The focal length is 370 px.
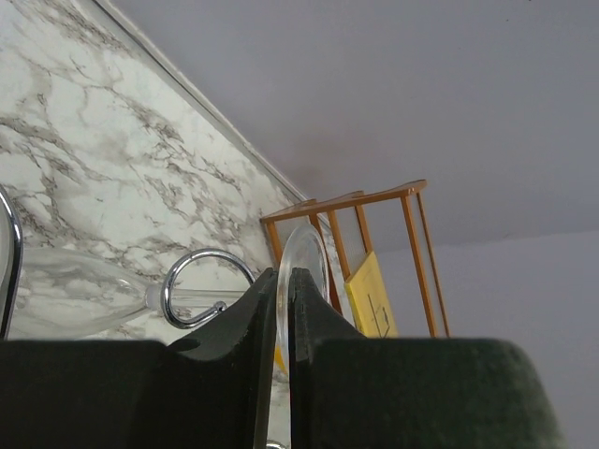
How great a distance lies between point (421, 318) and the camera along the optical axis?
978mm

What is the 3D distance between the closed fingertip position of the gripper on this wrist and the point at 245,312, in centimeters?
5.5

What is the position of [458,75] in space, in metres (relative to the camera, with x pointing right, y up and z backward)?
(0.231, 0.230, -0.543)

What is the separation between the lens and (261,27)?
1.705 feet

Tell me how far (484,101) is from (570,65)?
0.373 feet

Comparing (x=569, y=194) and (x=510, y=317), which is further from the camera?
(x=510, y=317)

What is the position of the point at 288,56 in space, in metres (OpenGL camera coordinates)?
(-0.022, 0.264, -0.558)

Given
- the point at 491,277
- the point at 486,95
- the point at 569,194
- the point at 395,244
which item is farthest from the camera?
the point at 395,244

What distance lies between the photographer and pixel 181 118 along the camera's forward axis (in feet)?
1.949

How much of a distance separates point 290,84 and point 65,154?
348 millimetres

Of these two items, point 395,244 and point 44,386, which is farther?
point 395,244

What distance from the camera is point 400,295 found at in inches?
40.94

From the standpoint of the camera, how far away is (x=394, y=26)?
19.33 inches

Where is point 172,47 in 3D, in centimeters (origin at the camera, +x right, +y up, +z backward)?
(-20.3, 28.4, -56.8)

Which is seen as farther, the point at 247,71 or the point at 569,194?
the point at 569,194

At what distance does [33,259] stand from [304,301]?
41.0cm

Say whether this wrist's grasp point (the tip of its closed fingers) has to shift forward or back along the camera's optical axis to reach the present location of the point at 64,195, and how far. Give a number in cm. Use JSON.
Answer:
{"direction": "forward", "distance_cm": 27.6}

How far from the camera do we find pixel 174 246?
0.547 m

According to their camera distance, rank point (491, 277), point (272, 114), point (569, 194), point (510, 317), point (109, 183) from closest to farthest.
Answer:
point (109, 183), point (272, 114), point (569, 194), point (510, 317), point (491, 277)

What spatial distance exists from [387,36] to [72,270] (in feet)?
1.657

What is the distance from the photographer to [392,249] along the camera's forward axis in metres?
1.104

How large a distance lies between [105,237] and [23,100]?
0.174 metres

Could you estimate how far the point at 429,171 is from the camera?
753mm

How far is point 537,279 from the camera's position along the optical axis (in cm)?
86.5

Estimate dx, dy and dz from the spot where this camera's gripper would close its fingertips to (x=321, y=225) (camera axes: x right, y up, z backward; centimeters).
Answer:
(5.2, 2.7, -74.0)

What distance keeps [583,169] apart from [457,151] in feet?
0.779

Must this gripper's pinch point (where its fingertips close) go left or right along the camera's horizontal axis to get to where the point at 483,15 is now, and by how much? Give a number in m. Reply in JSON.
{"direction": "right", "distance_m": 0.236}
